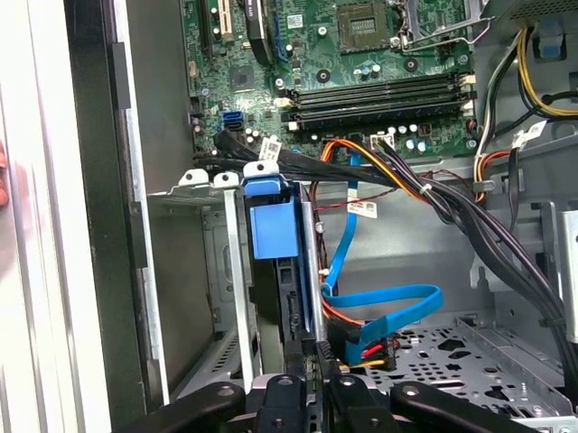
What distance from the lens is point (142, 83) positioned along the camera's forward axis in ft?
0.709

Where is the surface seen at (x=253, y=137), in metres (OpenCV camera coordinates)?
(-0.029, -0.072, 0.311)

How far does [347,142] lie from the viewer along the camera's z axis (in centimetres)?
27.3

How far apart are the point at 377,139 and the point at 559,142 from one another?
0.121 meters

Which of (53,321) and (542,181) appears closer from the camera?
(542,181)

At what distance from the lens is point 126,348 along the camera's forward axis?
6.54 inches

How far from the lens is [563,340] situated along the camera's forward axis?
185mm

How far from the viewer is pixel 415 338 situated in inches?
11.65

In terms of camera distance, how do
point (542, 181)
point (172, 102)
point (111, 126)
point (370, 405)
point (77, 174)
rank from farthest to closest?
point (77, 174), point (172, 102), point (542, 181), point (111, 126), point (370, 405)

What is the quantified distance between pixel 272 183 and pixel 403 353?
181mm

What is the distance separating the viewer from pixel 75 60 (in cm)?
16.5

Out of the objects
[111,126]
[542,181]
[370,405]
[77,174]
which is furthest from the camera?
[77,174]

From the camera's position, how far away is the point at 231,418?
4.09 inches

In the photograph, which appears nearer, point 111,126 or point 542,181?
point 111,126

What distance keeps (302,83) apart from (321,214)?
4.61 inches

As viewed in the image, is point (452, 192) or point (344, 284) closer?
point (452, 192)

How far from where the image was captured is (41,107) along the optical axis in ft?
1.165

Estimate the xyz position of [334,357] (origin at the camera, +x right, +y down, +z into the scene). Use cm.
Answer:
(1.9, 5.4, 14.0)

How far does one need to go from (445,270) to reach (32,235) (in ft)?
1.319

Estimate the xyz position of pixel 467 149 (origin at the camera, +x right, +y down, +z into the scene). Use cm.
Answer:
(15.4, -6.1, 30.4)

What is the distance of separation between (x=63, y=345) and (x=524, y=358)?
0.403 meters

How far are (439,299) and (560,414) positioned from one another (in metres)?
0.077

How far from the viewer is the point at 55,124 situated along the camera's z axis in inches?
13.93
